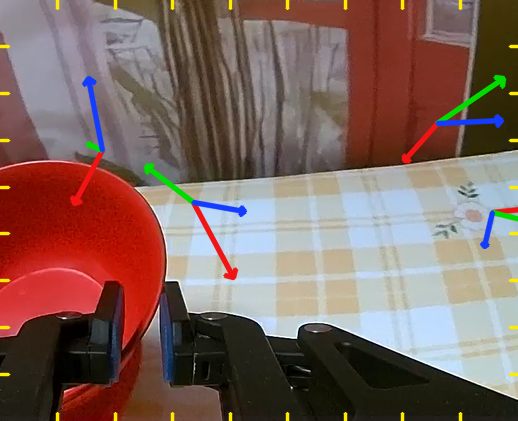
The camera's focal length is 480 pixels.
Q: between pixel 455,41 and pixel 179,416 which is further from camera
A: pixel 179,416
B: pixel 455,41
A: B
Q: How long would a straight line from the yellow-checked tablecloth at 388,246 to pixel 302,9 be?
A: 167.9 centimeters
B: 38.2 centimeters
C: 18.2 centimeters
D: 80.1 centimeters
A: C
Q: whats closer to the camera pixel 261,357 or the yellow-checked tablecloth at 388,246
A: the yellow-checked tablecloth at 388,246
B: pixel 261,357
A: B
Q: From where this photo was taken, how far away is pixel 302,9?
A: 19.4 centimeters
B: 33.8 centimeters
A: B
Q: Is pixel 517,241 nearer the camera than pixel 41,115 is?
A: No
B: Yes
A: B
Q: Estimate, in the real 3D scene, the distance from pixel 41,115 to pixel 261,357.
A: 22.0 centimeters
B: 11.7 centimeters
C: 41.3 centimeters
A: C
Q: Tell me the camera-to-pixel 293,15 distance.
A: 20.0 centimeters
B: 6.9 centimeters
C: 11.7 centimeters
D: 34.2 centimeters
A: D
